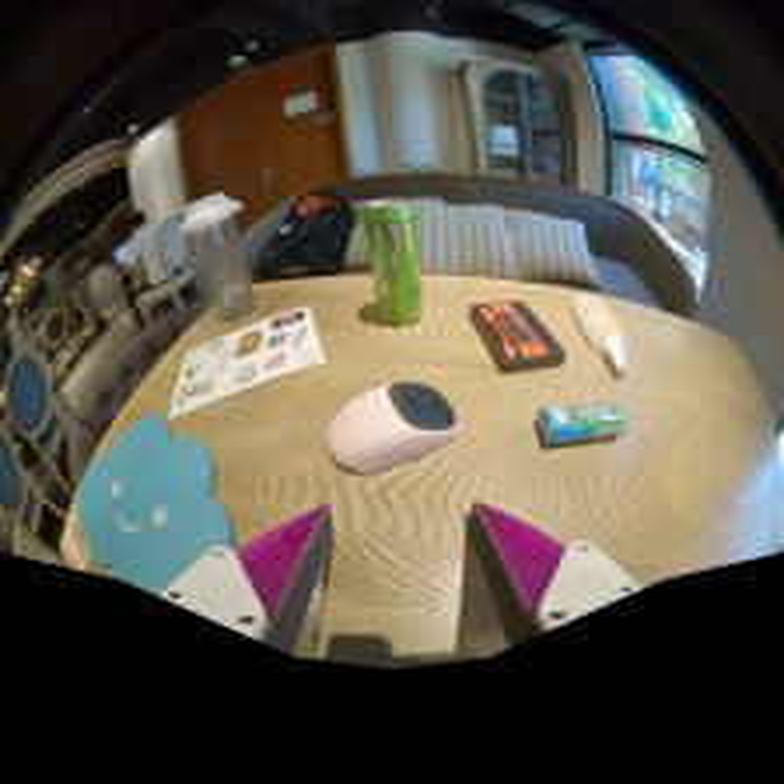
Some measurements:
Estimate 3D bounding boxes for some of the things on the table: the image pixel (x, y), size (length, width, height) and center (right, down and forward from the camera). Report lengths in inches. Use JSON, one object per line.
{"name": "green gum pack", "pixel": [558, 425], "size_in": [3.7, 1.1, 0.9], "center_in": [6.4, 1.2, 8.8]}
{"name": "pink computer mouse", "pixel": [400, 421], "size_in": [4.0, 2.0, 1.4], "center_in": [0.0, 1.1, 9.5]}

